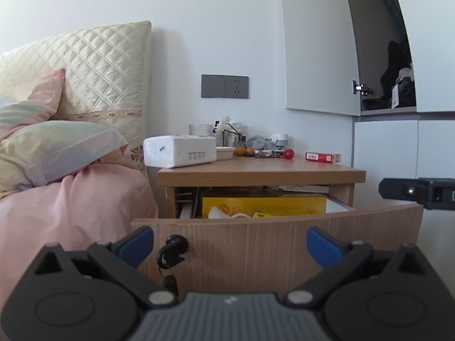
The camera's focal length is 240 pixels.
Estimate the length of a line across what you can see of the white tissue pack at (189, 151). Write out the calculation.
Physical size: about 15.6 cm
Opposite edges: (143, 151), (216, 151)
Size in pixels = 216 - 143 = 73 px
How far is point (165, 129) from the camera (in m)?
0.798
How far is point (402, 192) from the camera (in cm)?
15.4
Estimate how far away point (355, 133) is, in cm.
89.9
